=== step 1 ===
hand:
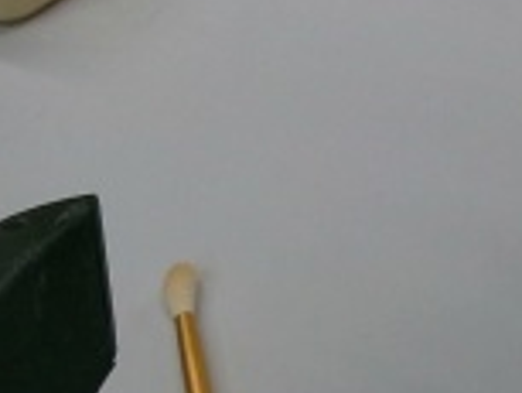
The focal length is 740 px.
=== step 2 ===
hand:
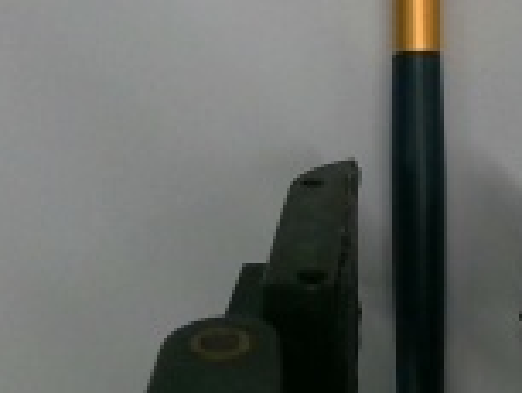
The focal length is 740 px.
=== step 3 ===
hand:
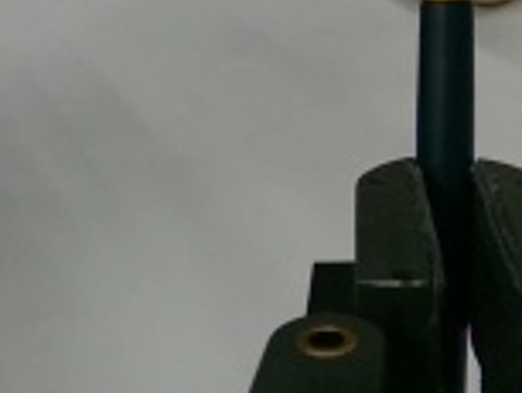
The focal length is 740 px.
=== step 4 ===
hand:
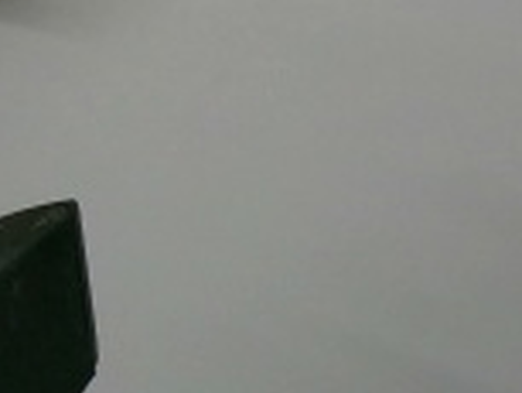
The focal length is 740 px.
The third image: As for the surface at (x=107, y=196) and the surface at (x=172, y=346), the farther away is the surface at (x=107, y=196).
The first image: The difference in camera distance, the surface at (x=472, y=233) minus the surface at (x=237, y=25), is -12.6cm.
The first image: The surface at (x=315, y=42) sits 35.5cm from the camera.
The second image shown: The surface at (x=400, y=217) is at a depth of 10.8cm.
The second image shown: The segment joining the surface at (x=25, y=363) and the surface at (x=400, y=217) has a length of 6.0cm.
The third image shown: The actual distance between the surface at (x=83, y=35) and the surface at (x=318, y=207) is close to 20.6cm.
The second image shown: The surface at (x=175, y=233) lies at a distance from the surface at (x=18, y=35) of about 3.8cm.
